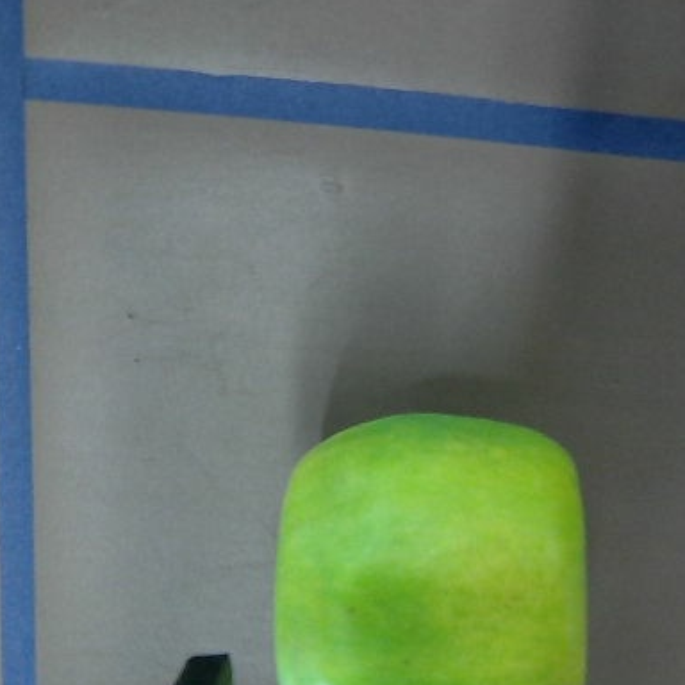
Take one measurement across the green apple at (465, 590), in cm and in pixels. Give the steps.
Physical size: about 6.4 cm
Opposite edges: (275, 590), (585, 590)
Size in the image = 585 - 275 = 310 px
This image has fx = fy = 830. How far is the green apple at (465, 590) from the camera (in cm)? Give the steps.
Depth = focal length * physical size / size in the image = 830 * 6.4 / 310 = 17.1 cm
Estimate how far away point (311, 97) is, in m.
0.201
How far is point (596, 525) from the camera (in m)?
0.230
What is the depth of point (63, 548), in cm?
23.2
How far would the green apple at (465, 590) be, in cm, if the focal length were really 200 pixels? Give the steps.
Depth = focal length * physical size / size in the image = 200 * 6.4 / 310 = 4.1 cm
